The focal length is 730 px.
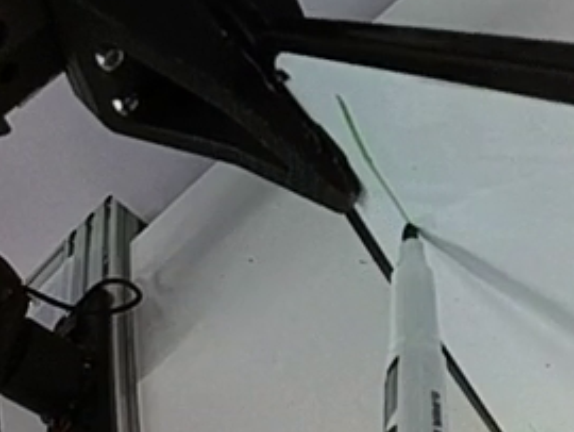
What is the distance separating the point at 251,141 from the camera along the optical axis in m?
0.171

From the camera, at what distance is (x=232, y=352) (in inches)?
18.66

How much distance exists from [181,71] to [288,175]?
0.035 metres

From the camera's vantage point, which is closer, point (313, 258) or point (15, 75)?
point (15, 75)

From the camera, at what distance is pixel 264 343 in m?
0.453

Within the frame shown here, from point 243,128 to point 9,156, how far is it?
1.752ft

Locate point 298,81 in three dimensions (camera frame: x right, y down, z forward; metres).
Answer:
(0.002, -0.027, 0.144)

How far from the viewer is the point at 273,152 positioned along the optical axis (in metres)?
0.168

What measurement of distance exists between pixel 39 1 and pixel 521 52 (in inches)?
4.67

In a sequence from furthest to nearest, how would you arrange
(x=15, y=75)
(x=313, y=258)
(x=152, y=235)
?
1. (x=152, y=235)
2. (x=313, y=258)
3. (x=15, y=75)

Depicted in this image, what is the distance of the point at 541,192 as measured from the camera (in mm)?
96

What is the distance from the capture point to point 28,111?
622mm

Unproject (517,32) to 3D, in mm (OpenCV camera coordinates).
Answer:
(149, -118, 447)

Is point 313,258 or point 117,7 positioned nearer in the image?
point 117,7

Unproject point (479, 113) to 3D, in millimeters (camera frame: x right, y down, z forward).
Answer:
(25, -13, 93)

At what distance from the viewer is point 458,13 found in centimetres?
51.2

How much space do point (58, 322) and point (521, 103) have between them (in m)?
0.612

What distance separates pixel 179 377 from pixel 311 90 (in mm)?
392

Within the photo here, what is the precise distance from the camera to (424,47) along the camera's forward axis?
96 mm

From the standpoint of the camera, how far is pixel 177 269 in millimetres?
584

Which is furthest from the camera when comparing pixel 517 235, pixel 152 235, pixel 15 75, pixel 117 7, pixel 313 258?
pixel 152 235

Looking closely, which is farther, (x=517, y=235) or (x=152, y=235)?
(x=152, y=235)

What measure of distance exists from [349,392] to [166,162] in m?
0.351
